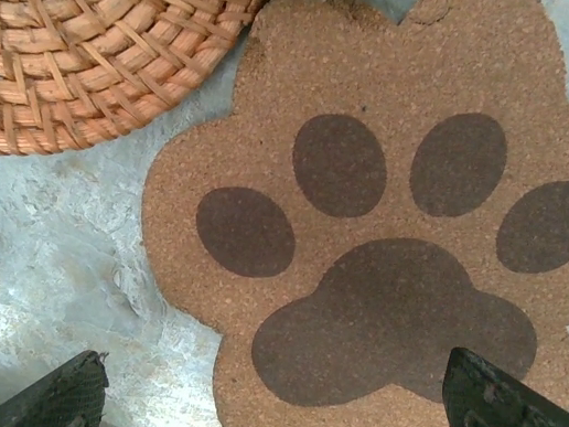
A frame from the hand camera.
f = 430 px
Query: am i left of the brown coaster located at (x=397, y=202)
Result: Yes.
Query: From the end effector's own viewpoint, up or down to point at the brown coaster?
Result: up
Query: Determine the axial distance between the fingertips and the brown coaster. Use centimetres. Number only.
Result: 2.1
